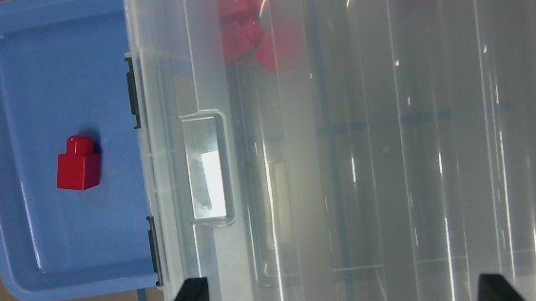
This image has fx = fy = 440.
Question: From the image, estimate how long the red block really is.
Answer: 6.0 centimeters

